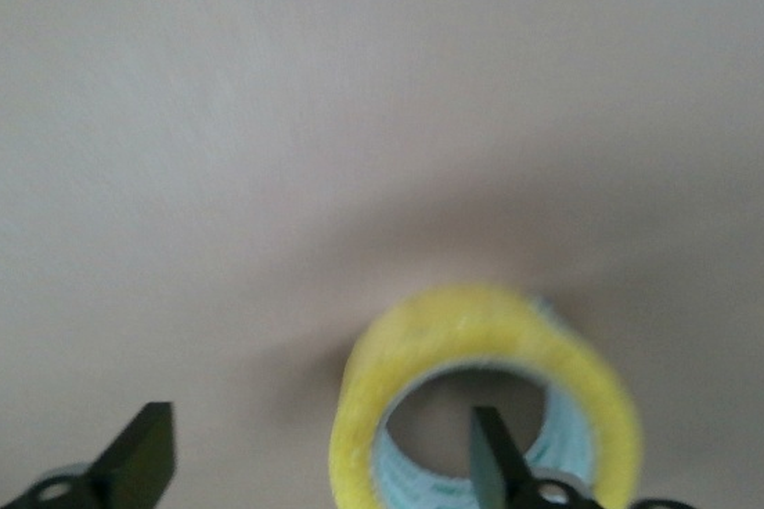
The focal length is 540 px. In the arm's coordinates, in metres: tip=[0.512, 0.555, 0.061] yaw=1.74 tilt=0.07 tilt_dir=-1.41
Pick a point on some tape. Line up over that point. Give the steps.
Tape: pixel (478, 324)
Going straight down, the gripper lands at: (333, 401)
Gap right in the image ≈ 0.046 m
Gap up in the image ≈ 0.028 m
Image right, in the arm's axes = (cos(yaw), sin(yaw)) = (cos(1.74), sin(1.74)) = (-0.168, 0.986)
Image up, in the arm's axes = (-sin(yaw), cos(yaw)) = (-0.986, -0.168)
Move = gap right × image right + gap up × image up = 0.046 × (-0.168, 0.986) + 0.028 × (-0.986, -0.168) = (-0.035, 0.041) m
Target = tip + move = (0.512, 0.555) + (-0.035, 0.041) = (0.477, 0.596) m
Length of the move = √((-0.035)² + 0.041²) = 0.054 m
Lined up already (within 0.02 m)? 0.054 ≥ 0.02, so no
